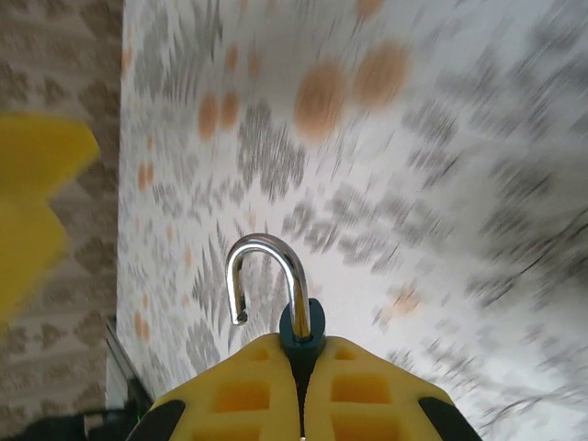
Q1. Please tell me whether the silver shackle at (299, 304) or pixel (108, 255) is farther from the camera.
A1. Pixel (108, 255) is further away.

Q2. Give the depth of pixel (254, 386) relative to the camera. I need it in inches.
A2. It's roughly 2.8 inches from the lens.

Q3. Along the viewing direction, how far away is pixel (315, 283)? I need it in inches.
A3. Around 7.6 inches.

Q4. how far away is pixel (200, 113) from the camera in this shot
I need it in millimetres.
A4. Pixel (200, 113) sits about 318 millimetres away.

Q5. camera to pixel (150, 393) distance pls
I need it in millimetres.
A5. The depth is 450 millimetres.

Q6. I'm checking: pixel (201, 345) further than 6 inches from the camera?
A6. yes

